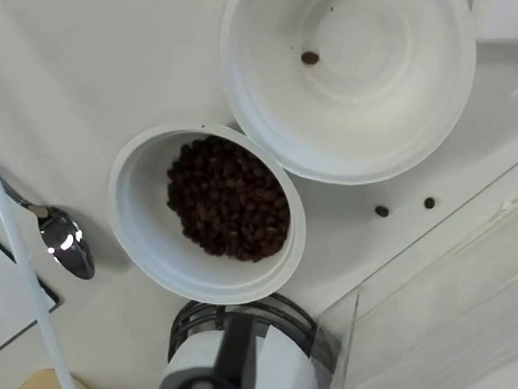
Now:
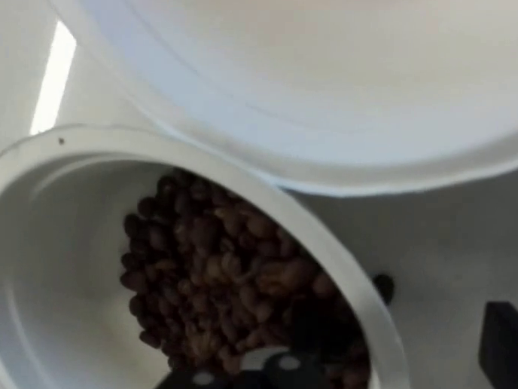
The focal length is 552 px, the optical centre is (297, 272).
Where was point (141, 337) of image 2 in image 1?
[167, 203]
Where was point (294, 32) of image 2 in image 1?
[294, 106]
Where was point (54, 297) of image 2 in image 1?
[142, 175]
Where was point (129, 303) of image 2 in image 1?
[167, 185]
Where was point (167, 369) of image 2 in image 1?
[180, 223]
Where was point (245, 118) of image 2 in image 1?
[276, 140]
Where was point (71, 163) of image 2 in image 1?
[197, 131]
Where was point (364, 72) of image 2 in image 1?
[316, 131]
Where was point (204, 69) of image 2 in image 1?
[264, 118]
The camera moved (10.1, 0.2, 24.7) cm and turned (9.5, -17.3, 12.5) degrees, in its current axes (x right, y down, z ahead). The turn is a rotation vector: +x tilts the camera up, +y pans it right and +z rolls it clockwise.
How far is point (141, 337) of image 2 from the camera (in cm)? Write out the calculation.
In image 1: (167, 203)
Lens distortion: small
Without the rotation = (167, 203) rotated by (-9.5, 17.3, -12.5) degrees = (334, 306)
Shift in x = 334 - 141 = 193 px
Pixels from centre = 334 - 297 = 37 px
Depth = (focal length × move right - pixels from centre × move ahead) / shift = (552 × 10.1 - 37 × 24.7) / 193 = (5575.2 - 913.9) / 193 = 4661.3 / 193 = 24.2 cm
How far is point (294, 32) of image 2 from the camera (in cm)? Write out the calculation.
In image 1: (294, 106)
Lens distortion: small
Without the rotation = (294, 106) rotated by (-9.5, 17.3, -12.5) degrees = (435, 184)
Shift in y = 184 - 32 = 152 px
Pixels from centre = 184 - 272 = -88 px
Depth = (focal length × move down - pixels from centre × move ahead) / shift = (552 × 0.2 - (-88) × 24.7) / 152 = (110.4 - (-2173.6)) / 152 = 2284 / 152 = 15.0 cm
